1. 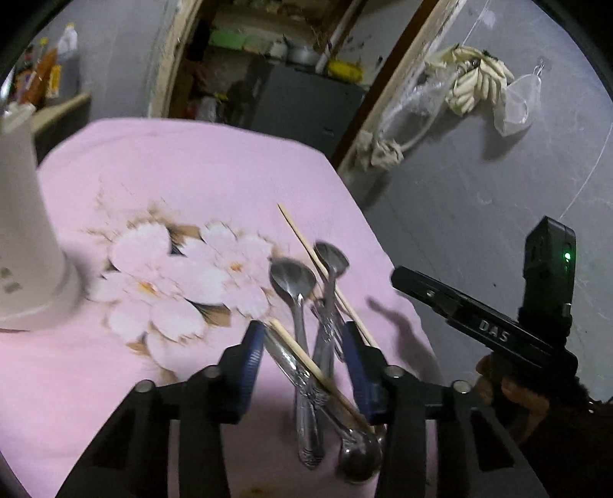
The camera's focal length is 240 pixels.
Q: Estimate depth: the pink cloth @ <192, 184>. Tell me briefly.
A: Roughly 8.6 inches from the viewpoint.
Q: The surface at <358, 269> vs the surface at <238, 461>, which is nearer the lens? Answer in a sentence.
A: It looks like the surface at <238, 461> is nearer.
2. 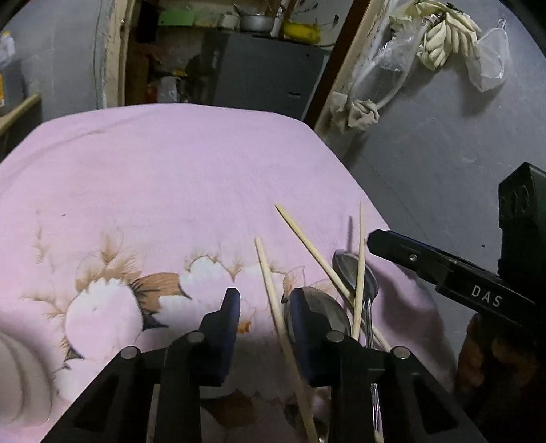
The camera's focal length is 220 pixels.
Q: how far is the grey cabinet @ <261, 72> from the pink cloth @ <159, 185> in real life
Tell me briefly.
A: Just about 36.5 inches.
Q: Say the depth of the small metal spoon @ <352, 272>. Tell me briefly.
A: About 6.3 inches from the camera.
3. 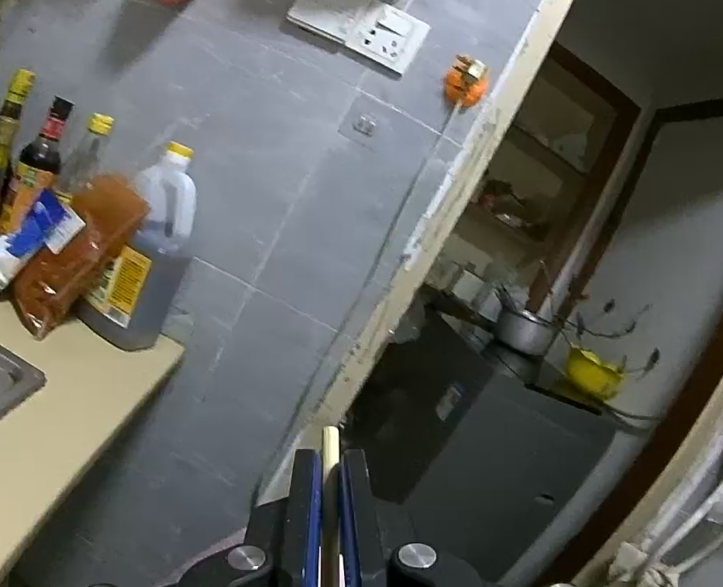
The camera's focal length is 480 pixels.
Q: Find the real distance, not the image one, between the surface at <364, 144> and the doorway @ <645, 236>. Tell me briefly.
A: Approximately 54.1 inches.
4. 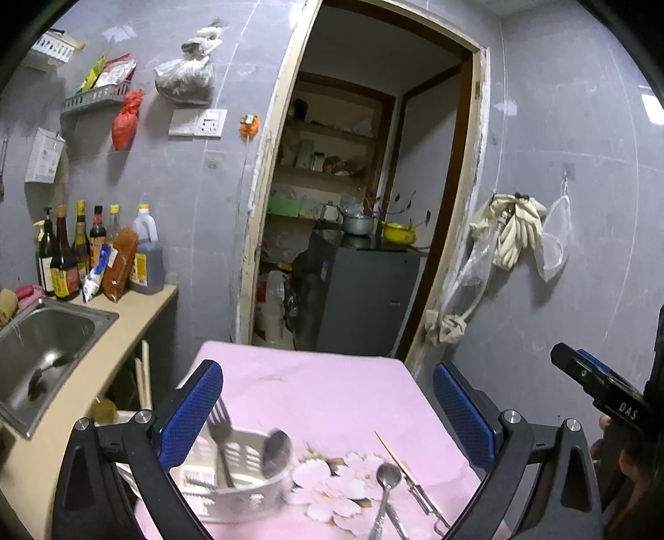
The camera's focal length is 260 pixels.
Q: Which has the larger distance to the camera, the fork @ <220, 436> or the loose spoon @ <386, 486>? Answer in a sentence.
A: I'd go with the loose spoon.
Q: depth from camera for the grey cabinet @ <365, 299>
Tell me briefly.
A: Around 51.1 inches.
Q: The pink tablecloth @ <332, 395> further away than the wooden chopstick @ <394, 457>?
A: Yes
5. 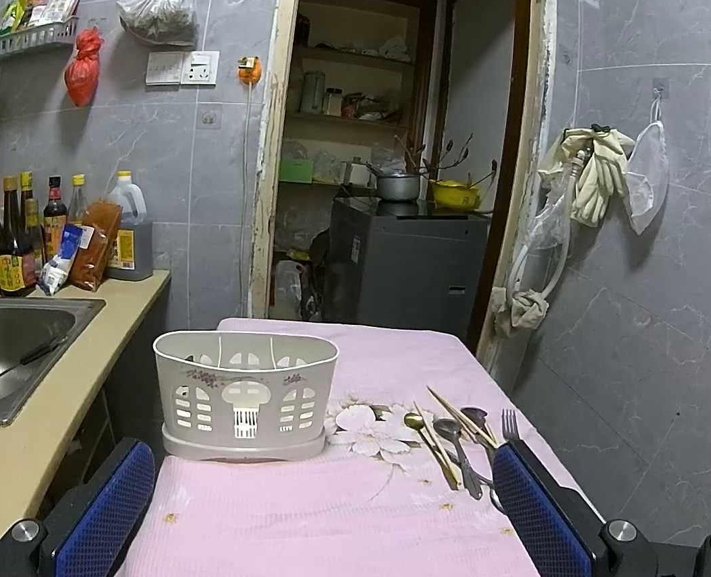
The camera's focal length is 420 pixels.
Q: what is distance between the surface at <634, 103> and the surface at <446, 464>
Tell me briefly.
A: Looks like 38.3 inches.
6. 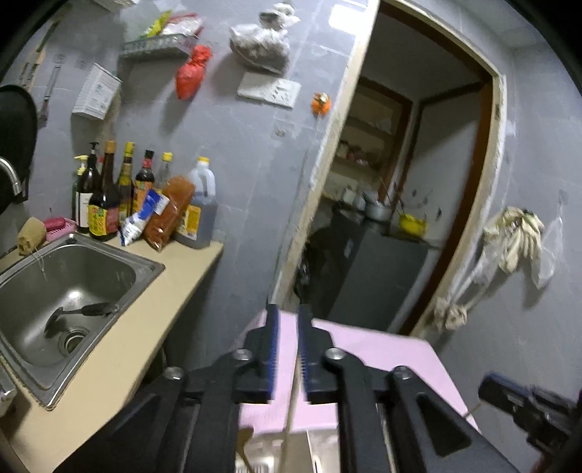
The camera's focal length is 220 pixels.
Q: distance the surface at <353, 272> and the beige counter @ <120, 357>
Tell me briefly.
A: approx 43.1 inches
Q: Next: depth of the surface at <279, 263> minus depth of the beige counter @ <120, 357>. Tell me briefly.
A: Around 20.2 inches, I think.
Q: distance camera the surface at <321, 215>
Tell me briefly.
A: Maybe 77.5 inches.
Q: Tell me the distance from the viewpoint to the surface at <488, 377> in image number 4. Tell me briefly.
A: 29.7 inches or so.
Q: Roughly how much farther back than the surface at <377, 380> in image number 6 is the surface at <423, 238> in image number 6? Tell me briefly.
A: Something like 46.8 inches.
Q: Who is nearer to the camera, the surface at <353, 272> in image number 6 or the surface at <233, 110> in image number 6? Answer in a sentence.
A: The surface at <233, 110> in image number 6 is nearer the lens.
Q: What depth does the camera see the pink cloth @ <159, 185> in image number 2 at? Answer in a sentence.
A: That's 6.4 inches.
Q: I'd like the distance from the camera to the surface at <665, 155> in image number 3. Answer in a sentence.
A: I'd estimate 61.6 inches.
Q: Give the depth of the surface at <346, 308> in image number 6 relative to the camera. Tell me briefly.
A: Close to 48.9 inches.
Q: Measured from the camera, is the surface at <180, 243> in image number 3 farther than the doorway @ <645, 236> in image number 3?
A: No
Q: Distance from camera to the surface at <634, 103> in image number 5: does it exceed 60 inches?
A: No
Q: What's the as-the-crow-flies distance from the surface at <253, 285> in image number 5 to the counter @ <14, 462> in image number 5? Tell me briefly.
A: Close to 30.2 inches.
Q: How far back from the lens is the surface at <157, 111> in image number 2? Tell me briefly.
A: Estimated at 9.4 inches.
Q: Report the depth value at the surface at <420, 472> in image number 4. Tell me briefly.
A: 12.0 inches from the camera.
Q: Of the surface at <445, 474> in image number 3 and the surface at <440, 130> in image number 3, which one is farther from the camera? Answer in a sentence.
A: The surface at <445, 474> in image number 3 is the farther one.
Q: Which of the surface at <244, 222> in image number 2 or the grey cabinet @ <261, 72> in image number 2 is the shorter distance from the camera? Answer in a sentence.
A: The surface at <244, 222> in image number 2 is the nearer one.
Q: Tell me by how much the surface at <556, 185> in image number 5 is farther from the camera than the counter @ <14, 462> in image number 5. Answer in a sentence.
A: Depth difference is 26.8 inches.
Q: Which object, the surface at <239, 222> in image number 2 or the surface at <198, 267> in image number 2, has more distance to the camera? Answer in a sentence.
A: That would be the surface at <239, 222> in image number 2.
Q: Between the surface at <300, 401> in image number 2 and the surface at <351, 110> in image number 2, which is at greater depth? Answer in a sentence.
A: The more distant is the surface at <351, 110> in image number 2.
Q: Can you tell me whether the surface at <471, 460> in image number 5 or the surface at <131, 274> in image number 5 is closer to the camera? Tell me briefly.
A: The surface at <471, 460> in image number 5.
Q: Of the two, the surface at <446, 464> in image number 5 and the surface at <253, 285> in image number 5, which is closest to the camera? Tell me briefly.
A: The surface at <446, 464> in image number 5, it seems.
